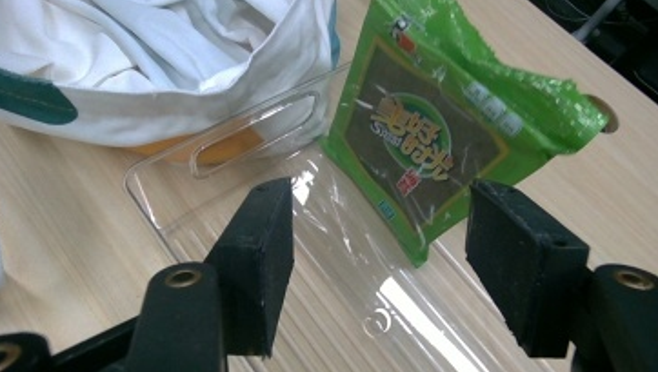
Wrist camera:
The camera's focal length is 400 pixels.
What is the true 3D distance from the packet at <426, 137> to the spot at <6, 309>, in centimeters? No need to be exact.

24

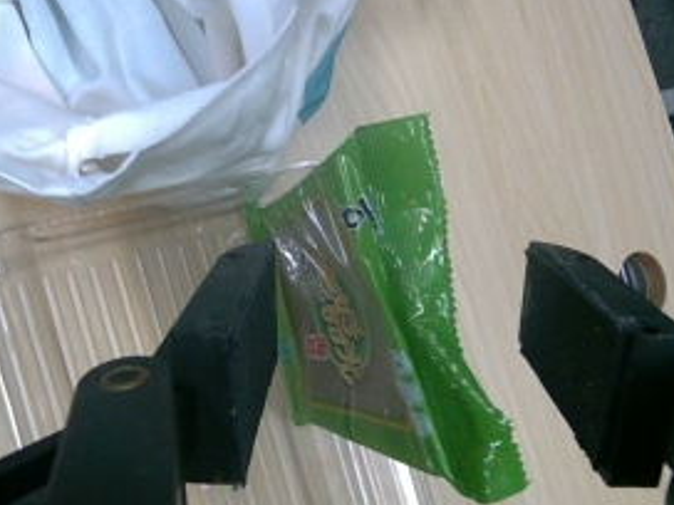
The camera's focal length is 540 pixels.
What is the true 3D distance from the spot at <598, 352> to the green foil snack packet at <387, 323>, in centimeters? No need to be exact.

9

